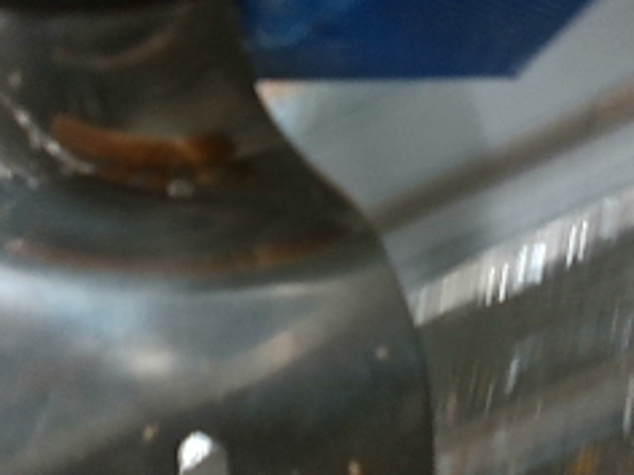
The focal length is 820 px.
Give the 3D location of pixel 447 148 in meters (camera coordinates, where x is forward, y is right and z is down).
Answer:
(0.132, 0.021, -0.014)

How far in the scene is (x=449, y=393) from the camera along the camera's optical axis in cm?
14.6

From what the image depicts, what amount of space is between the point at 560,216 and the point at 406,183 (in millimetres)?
25

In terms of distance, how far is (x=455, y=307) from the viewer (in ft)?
0.42

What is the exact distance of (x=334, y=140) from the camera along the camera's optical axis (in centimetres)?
13.4

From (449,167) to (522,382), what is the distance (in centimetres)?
4.2

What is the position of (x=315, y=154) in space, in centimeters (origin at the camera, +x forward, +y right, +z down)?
(13.5, 0.0, -1.4)

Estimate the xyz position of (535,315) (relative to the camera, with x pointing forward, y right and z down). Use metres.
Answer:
(0.138, 0.037, 0.013)

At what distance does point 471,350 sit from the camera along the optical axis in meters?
0.14

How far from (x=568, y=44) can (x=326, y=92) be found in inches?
1.52

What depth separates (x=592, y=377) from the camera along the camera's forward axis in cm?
14.6

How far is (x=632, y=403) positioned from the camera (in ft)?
0.49

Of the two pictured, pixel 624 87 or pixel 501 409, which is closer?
pixel 624 87

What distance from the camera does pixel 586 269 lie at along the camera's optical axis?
0.13m

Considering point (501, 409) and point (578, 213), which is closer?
point (578, 213)

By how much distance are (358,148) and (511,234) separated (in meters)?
0.03

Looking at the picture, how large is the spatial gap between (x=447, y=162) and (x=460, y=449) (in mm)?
55

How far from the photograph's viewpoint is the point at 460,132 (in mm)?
132

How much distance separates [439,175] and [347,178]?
15 millimetres

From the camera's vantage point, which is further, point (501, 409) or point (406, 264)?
point (501, 409)

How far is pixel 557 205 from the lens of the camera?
0.12m
